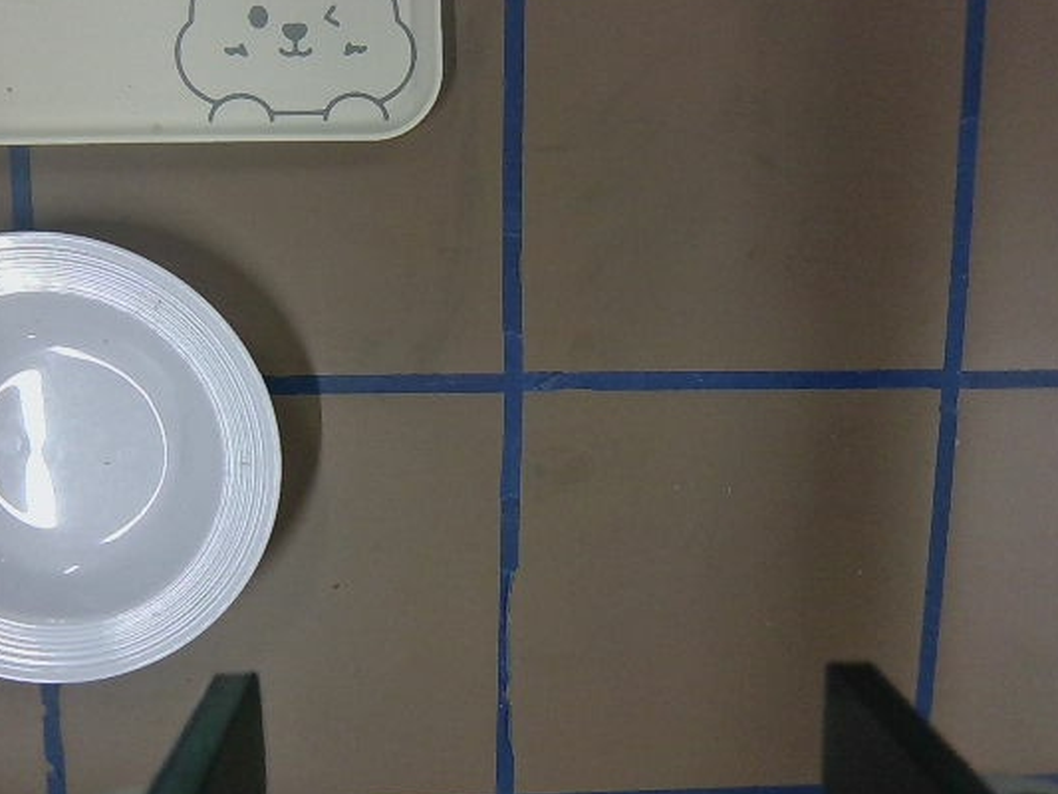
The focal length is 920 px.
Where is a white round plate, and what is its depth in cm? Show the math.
Location: (56, 435)
Opposite edges: (54, 235), (54, 681)
Size in the image = 681 - 235 = 446 px
Real size ≈ 22.4 cm
Depth = focal length × real size / size in the image = 920 × 22.4 / 446 = 46.2 cm
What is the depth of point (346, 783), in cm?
51.3
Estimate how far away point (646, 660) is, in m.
0.51
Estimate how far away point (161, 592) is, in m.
0.47
